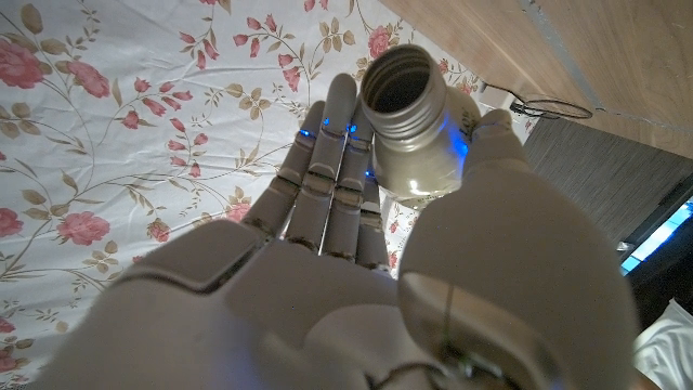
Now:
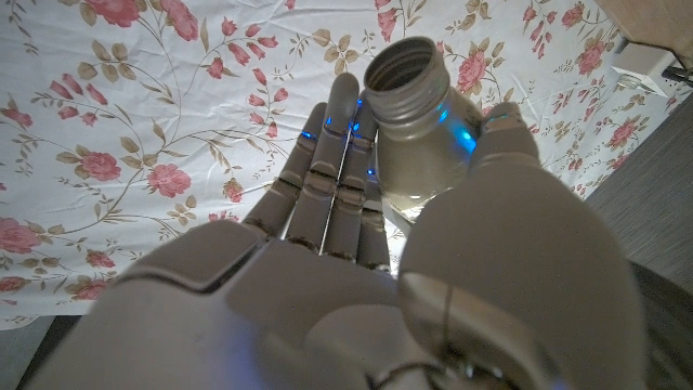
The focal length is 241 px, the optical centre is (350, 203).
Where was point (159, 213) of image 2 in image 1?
[73, 264]
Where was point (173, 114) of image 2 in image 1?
[86, 163]
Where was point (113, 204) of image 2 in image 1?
[13, 260]
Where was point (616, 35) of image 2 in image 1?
[477, 80]
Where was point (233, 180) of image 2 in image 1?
[158, 220]
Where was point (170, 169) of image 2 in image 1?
[85, 217]
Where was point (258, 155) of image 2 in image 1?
[182, 194]
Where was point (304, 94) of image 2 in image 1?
[224, 137]
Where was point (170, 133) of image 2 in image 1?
[83, 182]
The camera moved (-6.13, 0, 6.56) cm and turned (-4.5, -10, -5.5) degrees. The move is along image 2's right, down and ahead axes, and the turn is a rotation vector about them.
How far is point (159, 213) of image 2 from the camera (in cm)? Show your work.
Same point in image 1: (73, 264)
Lens distortion: small
Corrected for the turn = (73, 264) rotated by (4.5, 10, 5.5) degrees = (155, 216)
Disparity in x = 155 - 159 = -4 px, too small to triangulate
Depth by eye ≈ 44.4 cm
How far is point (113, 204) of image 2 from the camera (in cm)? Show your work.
Same point in image 1: (13, 260)
Lens distortion: small
Corrected for the turn = (13, 260) rotated by (4.5, 10, 5.5) degrees = (114, 207)
Disparity in y = 207 - 204 = 3 px, too small to triangulate
Depth by eye ≈ 41.2 cm
